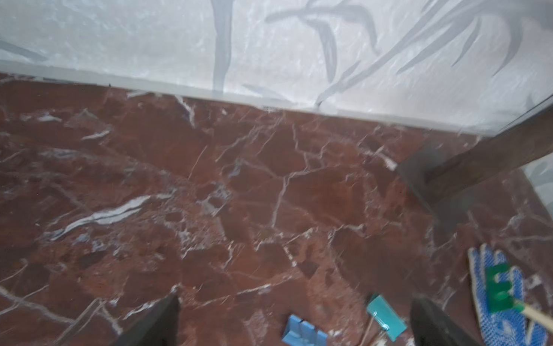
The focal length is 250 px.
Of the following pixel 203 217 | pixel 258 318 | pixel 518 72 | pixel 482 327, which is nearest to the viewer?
pixel 258 318

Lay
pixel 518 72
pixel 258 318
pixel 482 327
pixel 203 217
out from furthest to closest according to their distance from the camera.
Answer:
pixel 518 72 → pixel 482 327 → pixel 203 217 → pixel 258 318

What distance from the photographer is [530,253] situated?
0.48 meters

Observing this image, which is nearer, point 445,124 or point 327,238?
point 327,238

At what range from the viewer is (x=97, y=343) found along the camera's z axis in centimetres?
25.8

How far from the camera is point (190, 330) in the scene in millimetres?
281

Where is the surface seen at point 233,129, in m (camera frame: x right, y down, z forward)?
(-0.070, -0.067, 0.418)

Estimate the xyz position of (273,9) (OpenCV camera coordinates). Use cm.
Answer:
(-0.3, -22.2, 36.3)

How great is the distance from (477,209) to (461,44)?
0.31 metres

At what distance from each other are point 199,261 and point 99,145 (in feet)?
0.64

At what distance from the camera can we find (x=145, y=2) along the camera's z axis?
0.34 metres

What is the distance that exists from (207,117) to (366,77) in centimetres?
31.2

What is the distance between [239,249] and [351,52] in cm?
36.0

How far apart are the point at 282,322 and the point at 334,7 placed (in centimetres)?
41.3

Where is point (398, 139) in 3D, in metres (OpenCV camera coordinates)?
(0.265, -0.068, 0.526)

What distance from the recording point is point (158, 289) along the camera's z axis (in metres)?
0.29

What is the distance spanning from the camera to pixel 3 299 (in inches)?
10.09

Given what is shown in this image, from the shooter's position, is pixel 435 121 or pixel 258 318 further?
pixel 435 121

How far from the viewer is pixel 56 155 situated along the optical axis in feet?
1.07

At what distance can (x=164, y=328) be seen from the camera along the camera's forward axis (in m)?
0.10

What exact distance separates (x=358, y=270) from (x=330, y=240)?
0.183ft

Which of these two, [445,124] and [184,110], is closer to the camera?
[184,110]

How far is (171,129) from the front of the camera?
387mm
